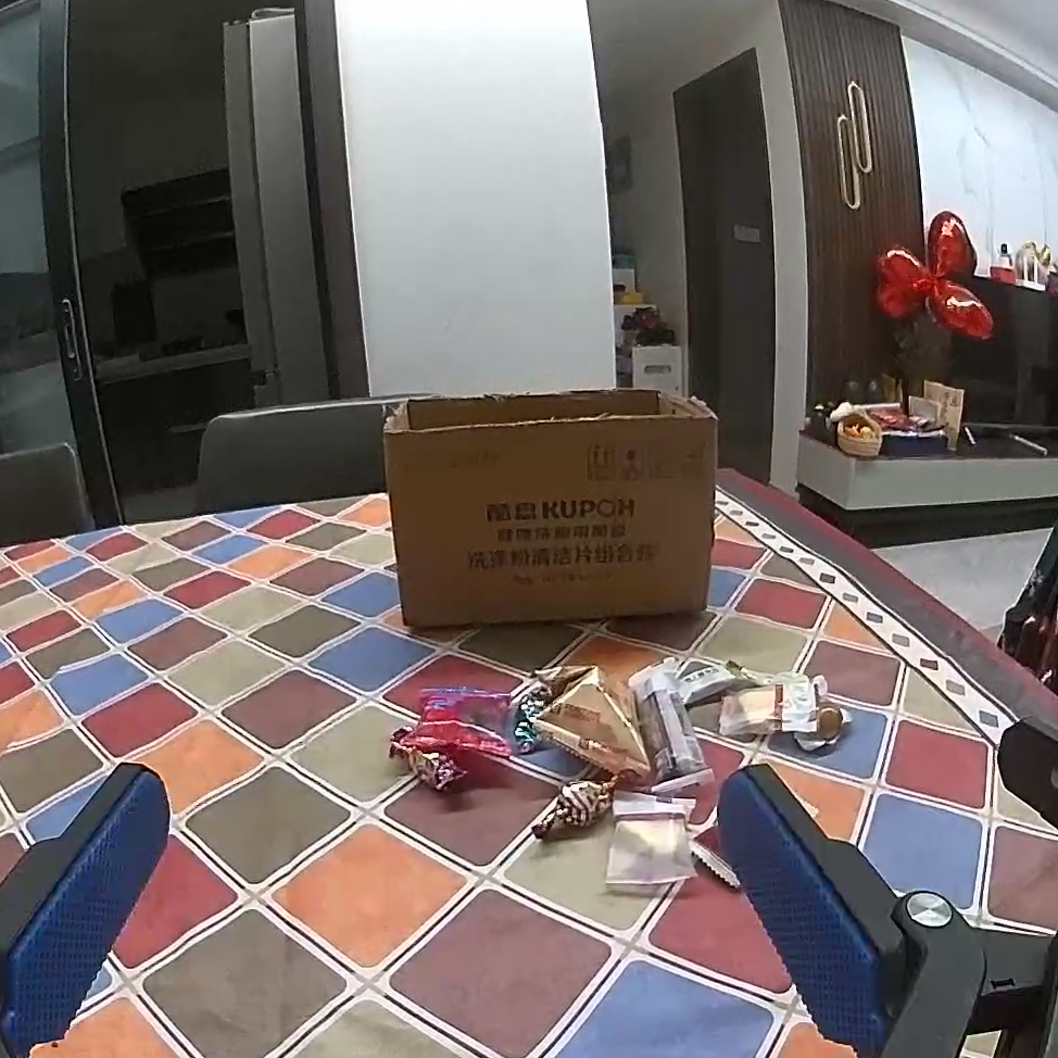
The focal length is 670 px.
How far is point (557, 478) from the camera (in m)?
0.439
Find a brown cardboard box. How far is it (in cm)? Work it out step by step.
Position in the image: (574, 504)
Endpoints: (393, 514), (713, 498)
Size in the image = √((713 - 393)² + (514 - 498)²) = 320 px
Actual size ≈ 22.4 cm
Depth = focal length · actual size / size in the image = 670 · 22.4 / 320 = 46.9 cm
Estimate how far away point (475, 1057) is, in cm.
20.1
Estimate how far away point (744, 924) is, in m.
0.238
